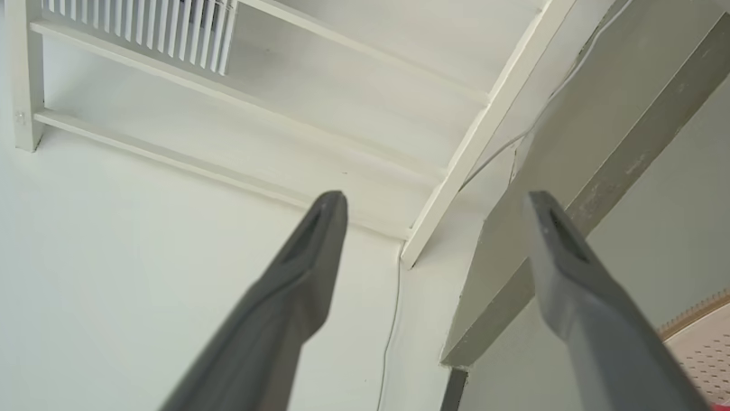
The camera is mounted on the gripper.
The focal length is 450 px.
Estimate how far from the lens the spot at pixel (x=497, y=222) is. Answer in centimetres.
104.1 cm
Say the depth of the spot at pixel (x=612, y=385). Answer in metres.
0.065 m
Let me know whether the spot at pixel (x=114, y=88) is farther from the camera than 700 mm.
yes
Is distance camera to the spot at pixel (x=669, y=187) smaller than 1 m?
yes
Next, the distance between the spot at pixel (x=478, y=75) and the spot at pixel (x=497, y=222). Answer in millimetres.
358 mm
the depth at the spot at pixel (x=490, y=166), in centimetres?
111.9 cm
